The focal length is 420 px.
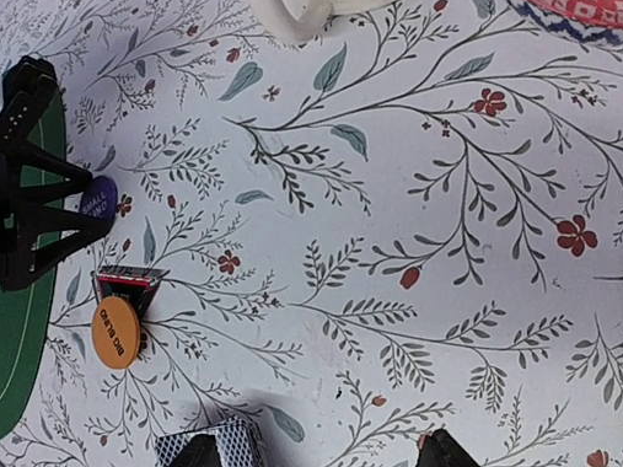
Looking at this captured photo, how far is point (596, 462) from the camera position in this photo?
138mm

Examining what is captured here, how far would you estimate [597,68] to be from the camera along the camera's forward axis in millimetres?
163

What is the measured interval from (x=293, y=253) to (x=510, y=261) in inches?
4.24

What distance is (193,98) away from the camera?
266mm

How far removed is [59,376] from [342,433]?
0.799ft

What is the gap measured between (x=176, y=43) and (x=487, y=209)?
25.1 centimetres

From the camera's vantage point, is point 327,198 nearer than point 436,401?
No

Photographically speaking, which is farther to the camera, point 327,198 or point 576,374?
point 327,198

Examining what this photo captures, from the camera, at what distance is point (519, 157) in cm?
17.6

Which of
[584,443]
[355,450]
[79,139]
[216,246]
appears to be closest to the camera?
[584,443]

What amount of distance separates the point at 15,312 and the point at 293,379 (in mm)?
302

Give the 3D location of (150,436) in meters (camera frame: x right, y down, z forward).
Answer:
(-0.106, 0.133, 0.239)

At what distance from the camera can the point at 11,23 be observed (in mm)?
491

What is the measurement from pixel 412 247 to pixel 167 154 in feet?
0.567

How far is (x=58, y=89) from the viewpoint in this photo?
14.09 inches

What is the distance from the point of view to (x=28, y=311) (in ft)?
1.040

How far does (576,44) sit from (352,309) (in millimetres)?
178

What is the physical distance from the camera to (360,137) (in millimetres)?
211

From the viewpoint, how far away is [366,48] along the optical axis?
21.8 cm

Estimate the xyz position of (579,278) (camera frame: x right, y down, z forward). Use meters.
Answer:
(0.117, 0.019, 0.157)

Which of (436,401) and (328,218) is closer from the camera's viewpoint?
(436,401)

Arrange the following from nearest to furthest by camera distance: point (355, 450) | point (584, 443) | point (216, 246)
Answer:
point (584, 443)
point (355, 450)
point (216, 246)

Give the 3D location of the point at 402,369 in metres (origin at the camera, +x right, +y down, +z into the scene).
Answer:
(0.042, 0.063, 0.184)
